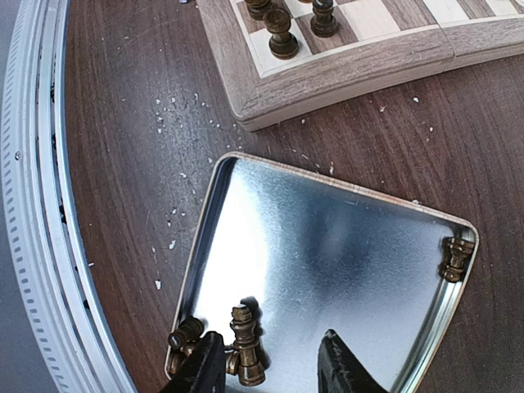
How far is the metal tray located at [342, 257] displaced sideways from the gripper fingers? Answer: 0.044 metres to the right
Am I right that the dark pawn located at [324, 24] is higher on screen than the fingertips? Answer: yes
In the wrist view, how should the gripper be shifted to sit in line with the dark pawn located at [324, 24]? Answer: 0.032 metres to the right; 0.121 metres up
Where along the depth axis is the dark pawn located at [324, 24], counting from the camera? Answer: 0.137 metres
